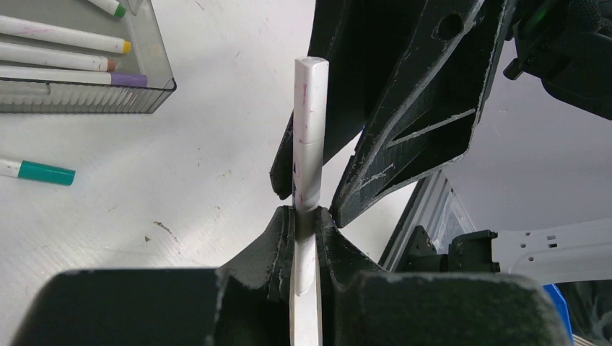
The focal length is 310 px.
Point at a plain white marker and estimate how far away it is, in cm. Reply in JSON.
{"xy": [309, 91], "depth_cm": 11.7}
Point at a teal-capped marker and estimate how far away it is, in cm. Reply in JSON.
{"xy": [26, 169], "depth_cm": 21.2}
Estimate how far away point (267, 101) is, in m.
0.402
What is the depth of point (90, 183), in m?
0.243
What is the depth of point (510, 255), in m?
0.384
